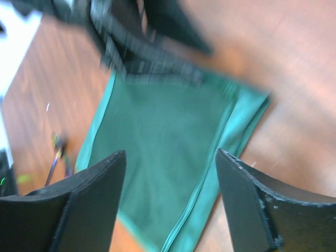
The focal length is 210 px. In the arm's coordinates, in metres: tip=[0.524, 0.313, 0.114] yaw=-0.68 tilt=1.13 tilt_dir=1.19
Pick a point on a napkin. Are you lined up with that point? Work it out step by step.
Napkin: at (168, 126)
Spot straight below the gripper: (217, 157)
Offset right in the picture ≈ -0.064 m
Offset up in the picture ≈ 0.041 m
Picture right, in the arm's axes = (cos(yaw), sin(yaw)) = (cos(-0.68), sin(-0.68)) = (0.778, -0.629)
Picture up, in the arm's axes = (-sin(yaw), cos(yaw)) = (0.629, 0.778)
Move = offset right × picture right + offset up × picture up = -0.064 × (0.778, -0.629) + 0.041 × (0.629, 0.778) = (-0.024, 0.072) m
Goal = tip + move = (0.524, 0.313) + (-0.024, 0.072) = (0.500, 0.385) m
Distance to move = √((-0.024)² + 0.072²) = 0.076 m
Lined up (within 0.02 m)? 0.076 ≥ 0.02, so no
